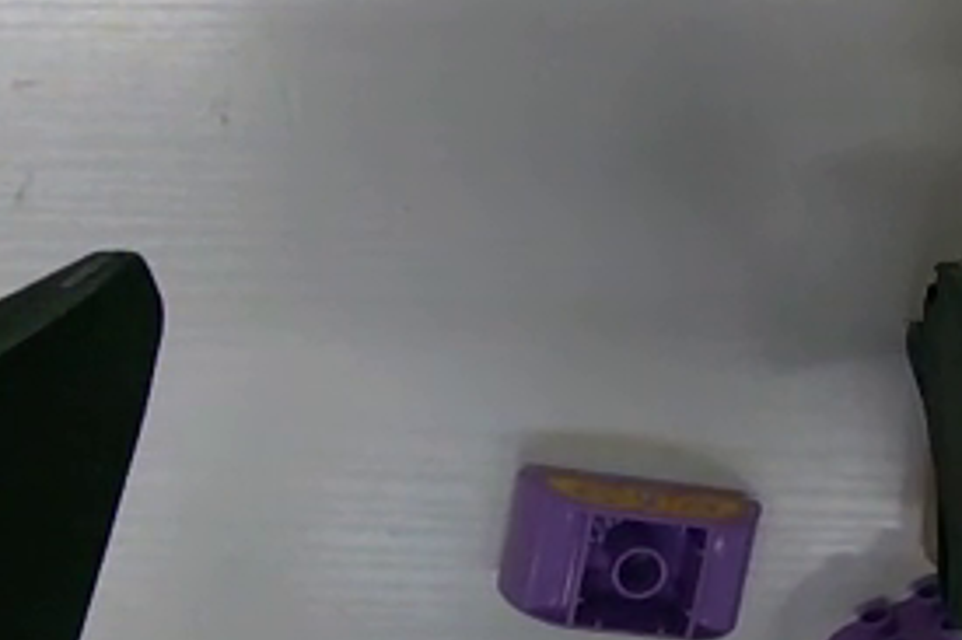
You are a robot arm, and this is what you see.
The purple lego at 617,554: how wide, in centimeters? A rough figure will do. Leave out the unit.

4

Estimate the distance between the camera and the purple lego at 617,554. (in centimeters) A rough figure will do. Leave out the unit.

33

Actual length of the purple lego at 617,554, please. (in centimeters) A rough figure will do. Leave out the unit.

6

